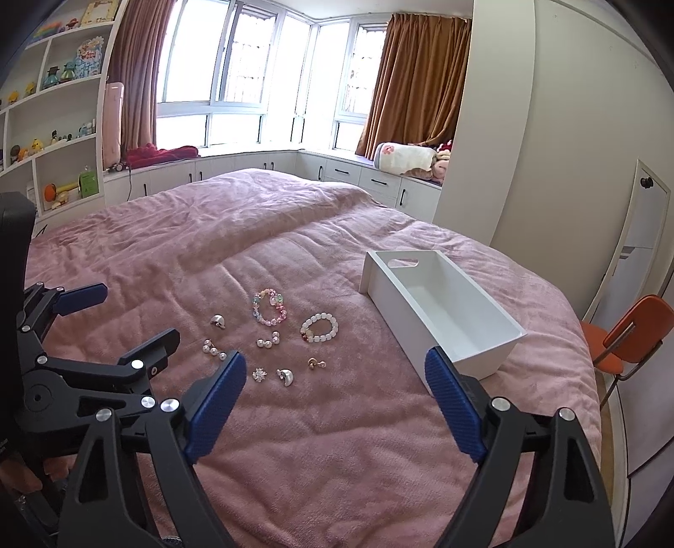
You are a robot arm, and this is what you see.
Estimate the distance from the camera to the point at (413,331). (Unit: millimetres) Answer in JSON. Answer: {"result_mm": 382}
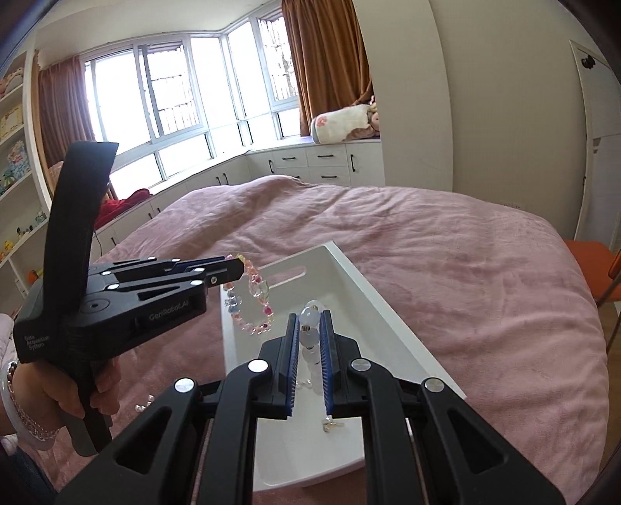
Estimate the distance from the camera to the point at (337,165). (Unit: millimetres) Answer in JSON. Answer: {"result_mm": 1678}
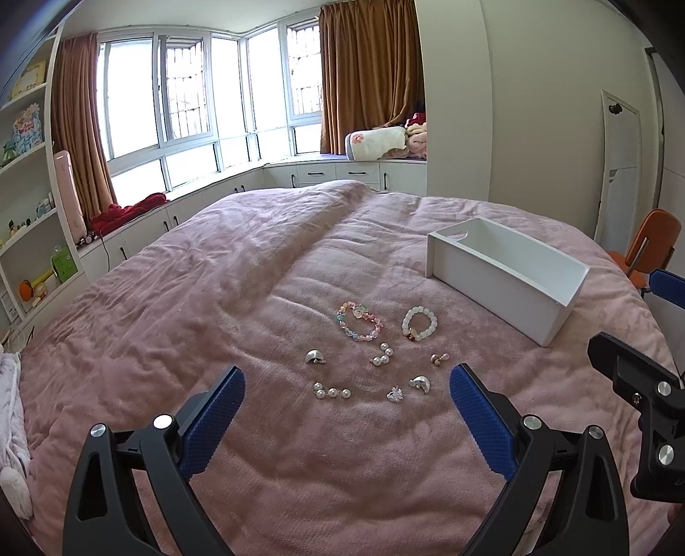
Estimate the distance from the camera to the point at (327,433). (Unit: millimetres) Answer in JSON. Answer: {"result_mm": 273}
